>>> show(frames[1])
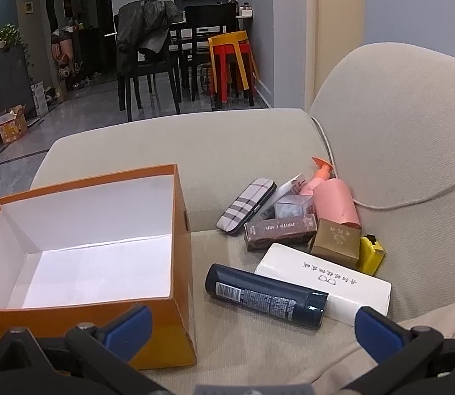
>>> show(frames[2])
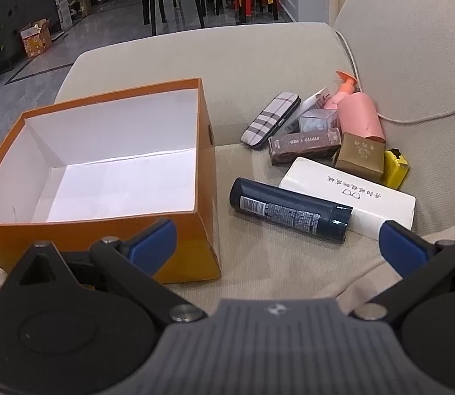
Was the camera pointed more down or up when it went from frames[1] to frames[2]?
down
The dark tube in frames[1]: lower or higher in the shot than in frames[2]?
lower
